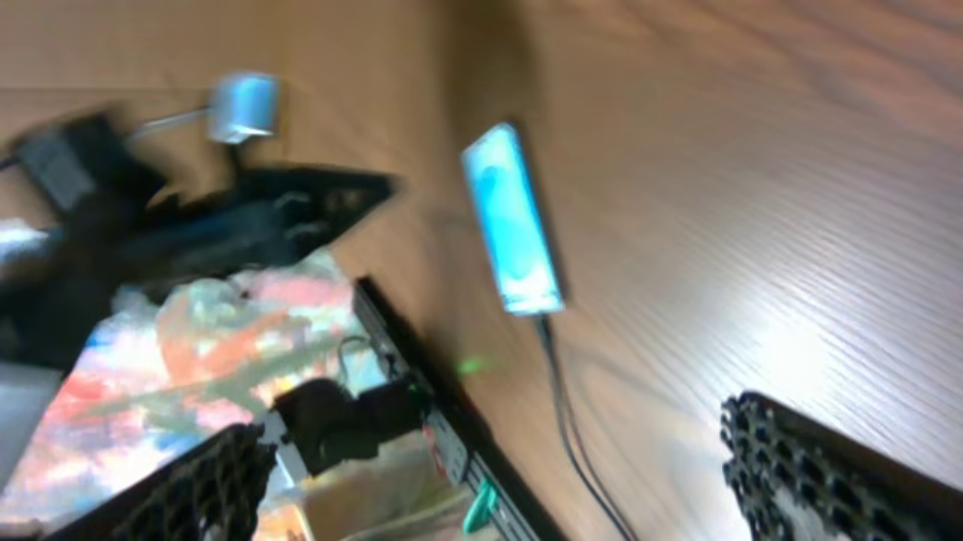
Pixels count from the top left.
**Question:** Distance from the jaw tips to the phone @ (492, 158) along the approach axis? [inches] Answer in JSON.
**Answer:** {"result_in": 12.3}

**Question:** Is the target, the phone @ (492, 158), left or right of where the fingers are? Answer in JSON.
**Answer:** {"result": "right"}

